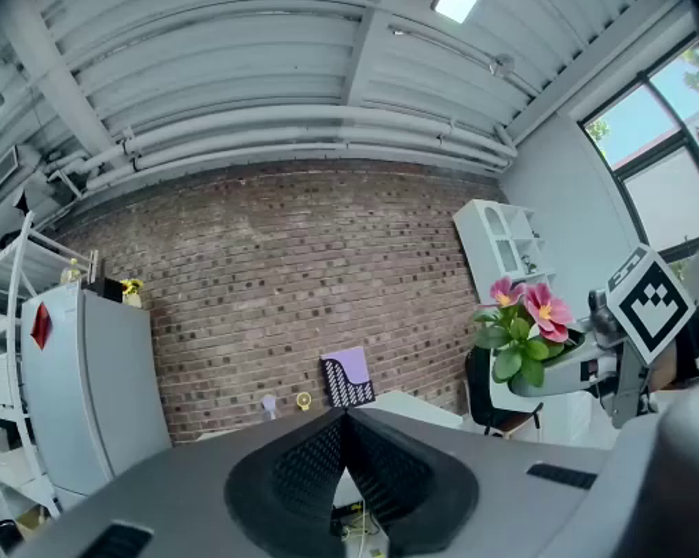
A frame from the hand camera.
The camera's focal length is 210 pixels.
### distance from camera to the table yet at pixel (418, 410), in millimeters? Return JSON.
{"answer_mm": 830}

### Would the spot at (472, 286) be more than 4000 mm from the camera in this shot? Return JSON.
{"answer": false}

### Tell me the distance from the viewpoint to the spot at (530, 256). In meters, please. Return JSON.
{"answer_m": 1.655}

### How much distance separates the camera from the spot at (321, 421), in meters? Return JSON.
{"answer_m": 0.083}

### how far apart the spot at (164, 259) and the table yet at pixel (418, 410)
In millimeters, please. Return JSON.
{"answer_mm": 1731}

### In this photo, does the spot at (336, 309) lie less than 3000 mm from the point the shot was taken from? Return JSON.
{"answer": true}

